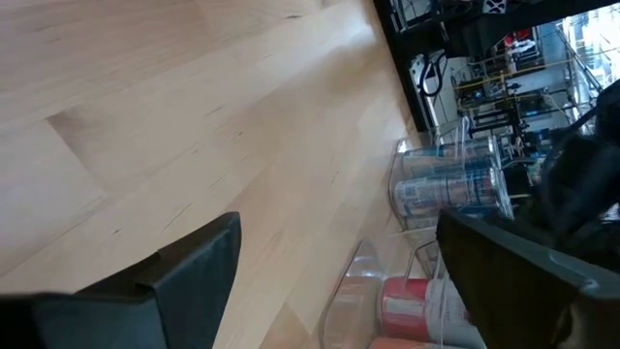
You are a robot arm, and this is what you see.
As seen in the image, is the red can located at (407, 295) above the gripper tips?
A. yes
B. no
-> B
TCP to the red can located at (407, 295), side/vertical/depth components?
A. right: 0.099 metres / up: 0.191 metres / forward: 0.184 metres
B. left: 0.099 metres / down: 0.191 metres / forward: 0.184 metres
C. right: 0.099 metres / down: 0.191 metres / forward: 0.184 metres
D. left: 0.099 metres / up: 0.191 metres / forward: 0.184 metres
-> C
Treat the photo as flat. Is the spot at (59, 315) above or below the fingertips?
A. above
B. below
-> B
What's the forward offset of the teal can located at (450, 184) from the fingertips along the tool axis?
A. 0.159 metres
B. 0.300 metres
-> B
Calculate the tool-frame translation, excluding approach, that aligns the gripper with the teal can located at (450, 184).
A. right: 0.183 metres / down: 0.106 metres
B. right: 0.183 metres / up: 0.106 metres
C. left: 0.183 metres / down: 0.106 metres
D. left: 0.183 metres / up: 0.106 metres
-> A
